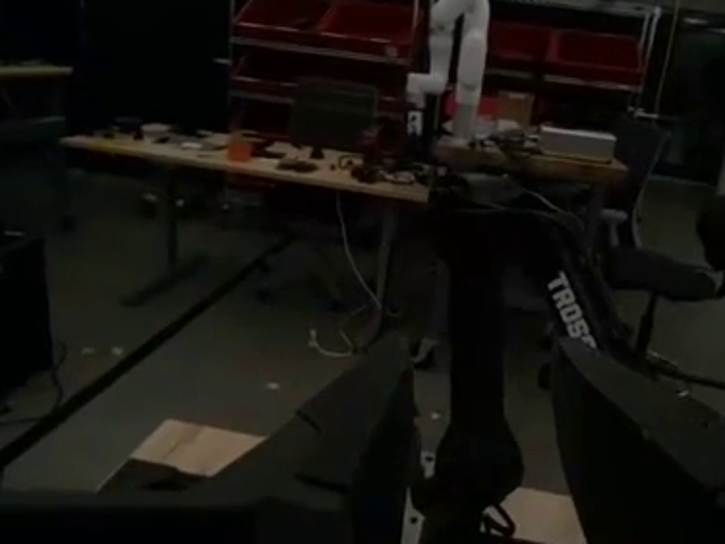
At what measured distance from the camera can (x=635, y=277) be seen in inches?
91.94

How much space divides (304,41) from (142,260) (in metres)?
1.610

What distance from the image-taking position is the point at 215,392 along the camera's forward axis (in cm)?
253.5

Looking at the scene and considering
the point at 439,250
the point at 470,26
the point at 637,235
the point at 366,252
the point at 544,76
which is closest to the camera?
the point at 439,250

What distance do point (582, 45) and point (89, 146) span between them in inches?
109.64

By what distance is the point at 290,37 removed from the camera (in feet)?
12.572

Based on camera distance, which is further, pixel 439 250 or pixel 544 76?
pixel 544 76

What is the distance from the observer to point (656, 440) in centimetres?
6.5

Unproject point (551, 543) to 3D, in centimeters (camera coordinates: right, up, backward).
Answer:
(20.7, -29.5, -66.5)

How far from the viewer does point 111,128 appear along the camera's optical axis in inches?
127.95

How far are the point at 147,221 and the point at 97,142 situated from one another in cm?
148.2

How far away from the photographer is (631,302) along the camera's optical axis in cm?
327.0

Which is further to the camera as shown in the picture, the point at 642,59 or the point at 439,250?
the point at 642,59

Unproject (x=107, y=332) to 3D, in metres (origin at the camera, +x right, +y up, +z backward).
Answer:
(-1.131, -0.267, -2.941)

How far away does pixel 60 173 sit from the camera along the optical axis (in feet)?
12.981

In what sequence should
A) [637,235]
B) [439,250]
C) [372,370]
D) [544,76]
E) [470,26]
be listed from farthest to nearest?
1. [544,76]
2. [637,235]
3. [470,26]
4. [439,250]
5. [372,370]

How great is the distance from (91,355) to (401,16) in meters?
2.570

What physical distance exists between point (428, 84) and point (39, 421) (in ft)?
6.115

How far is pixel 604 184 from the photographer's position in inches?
94.69

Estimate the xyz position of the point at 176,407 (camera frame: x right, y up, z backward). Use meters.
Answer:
(-0.682, -0.503, -2.424)

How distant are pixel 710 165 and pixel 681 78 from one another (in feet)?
2.580

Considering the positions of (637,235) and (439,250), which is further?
(637,235)

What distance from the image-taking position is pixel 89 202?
4.730 m
